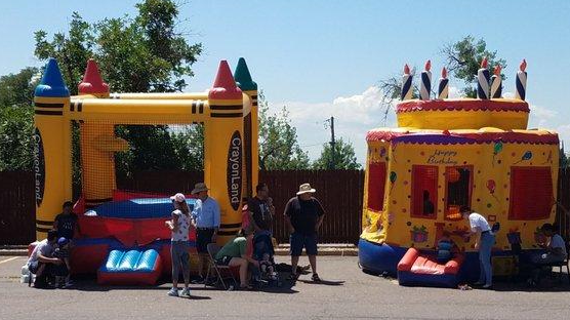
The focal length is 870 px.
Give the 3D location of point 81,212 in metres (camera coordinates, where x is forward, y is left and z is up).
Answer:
(15.47, 3.64, -0.94)

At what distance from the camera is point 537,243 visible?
14613 millimetres

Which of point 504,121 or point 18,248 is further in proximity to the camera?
point 18,248

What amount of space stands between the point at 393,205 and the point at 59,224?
5.53 meters

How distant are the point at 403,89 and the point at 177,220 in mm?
5505

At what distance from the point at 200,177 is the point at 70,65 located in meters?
5.35

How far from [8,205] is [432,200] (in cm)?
1024

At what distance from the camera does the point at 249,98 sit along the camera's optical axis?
52.8ft

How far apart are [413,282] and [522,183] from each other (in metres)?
2.54

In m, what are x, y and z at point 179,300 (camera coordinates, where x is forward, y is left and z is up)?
(12.35, 1.50, -2.00)

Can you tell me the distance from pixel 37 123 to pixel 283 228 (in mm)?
7146

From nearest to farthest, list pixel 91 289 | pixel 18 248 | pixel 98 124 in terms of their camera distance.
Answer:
pixel 91 289
pixel 98 124
pixel 18 248

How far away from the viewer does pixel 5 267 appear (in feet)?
54.1

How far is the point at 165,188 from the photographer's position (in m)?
19.7

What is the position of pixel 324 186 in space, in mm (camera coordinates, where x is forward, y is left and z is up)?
(19668, -897, -594)

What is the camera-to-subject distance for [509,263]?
566 inches

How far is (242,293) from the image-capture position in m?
12.9

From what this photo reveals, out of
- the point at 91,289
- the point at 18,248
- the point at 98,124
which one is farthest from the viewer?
the point at 18,248

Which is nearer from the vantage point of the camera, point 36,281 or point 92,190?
point 36,281

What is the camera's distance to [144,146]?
70.5 ft

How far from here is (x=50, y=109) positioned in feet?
46.7

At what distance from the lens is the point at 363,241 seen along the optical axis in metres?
15.5

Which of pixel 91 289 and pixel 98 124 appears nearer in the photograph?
pixel 91 289
